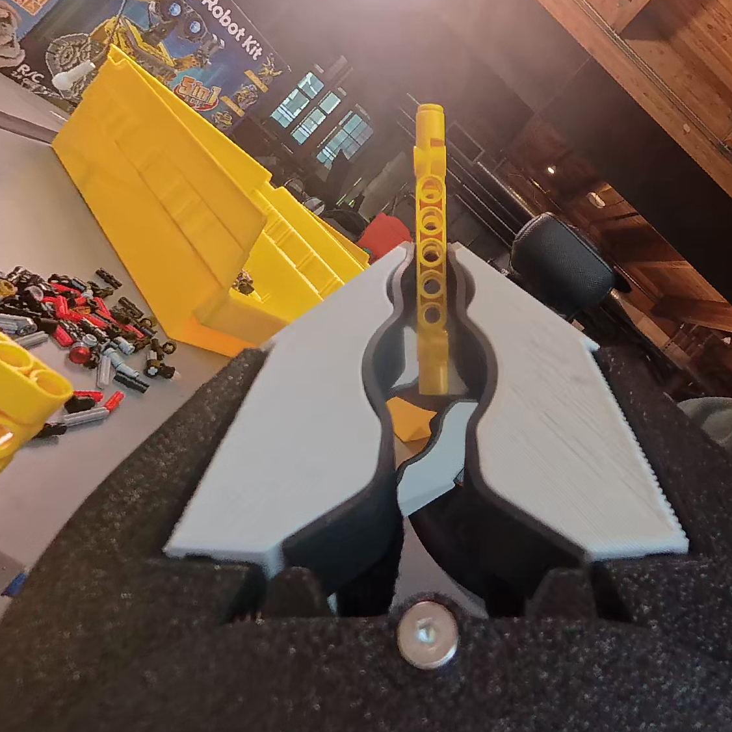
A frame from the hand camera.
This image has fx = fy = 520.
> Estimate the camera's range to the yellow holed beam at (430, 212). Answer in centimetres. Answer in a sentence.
The yellow holed beam at (430, 212) has a depth from the camera of 12.8 cm.
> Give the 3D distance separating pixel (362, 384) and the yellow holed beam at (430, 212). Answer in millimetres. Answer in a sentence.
The Euclidean distance from pixel (362, 384) to the yellow holed beam at (430, 212) measures 59 mm.
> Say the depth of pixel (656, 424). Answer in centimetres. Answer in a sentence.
The distance from the camera to pixel (656, 424) is 7.7 cm.
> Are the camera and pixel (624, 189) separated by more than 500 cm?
No
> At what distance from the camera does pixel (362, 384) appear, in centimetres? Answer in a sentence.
Pixel (362, 384) appears at a camera distance of 9.0 cm.
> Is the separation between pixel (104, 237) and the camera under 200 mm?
No
